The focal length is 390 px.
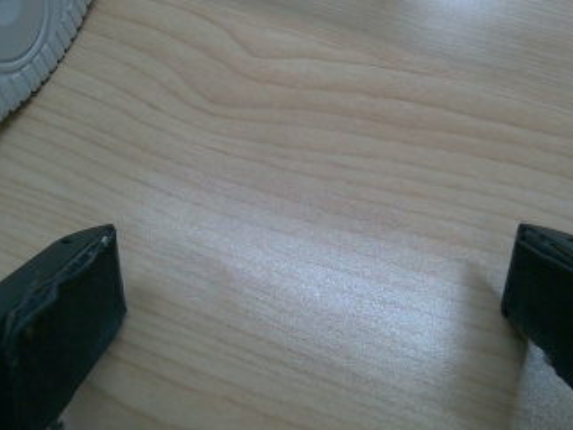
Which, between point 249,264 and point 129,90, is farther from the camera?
point 129,90

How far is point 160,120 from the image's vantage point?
123 mm

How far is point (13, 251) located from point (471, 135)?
13.8cm

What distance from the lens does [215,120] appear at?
0.123 meters

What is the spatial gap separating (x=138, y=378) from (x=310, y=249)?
0.172 ft

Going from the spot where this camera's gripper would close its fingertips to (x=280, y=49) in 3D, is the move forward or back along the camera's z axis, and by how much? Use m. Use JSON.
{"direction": "forward", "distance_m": 0.025}

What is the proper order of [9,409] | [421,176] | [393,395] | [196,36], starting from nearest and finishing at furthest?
[9,409] < [393,395] < [421,176] < [196,36]

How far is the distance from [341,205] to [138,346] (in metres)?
0.064

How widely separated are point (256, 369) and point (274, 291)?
0.064ft

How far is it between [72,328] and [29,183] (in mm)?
68

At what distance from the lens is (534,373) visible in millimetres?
92

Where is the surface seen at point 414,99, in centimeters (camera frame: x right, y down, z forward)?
(4.2, -3.8, 12.8)

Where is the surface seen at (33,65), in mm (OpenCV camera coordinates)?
(-82, -48, 123)

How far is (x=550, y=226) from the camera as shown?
109mm

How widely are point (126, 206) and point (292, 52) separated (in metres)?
0.078

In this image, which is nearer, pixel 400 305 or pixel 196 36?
pixel 400 305

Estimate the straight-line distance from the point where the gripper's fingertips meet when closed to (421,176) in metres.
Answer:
0.039

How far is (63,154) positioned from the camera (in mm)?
117

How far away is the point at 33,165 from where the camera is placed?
11.5cm

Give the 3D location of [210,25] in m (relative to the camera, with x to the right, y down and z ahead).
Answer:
(-0.028, -0.070, 0.143)

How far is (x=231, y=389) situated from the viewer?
0.089 meters

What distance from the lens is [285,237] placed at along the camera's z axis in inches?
4.18

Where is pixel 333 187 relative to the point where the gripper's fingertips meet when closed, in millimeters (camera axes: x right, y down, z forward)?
(8, -17, 1)

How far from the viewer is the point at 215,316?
0.096 metres

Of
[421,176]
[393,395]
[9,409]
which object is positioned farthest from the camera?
[421,176]

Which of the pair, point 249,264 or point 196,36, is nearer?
point 249,264

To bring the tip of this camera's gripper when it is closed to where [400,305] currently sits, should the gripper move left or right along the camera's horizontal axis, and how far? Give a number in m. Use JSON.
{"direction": "right", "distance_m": 0.023}
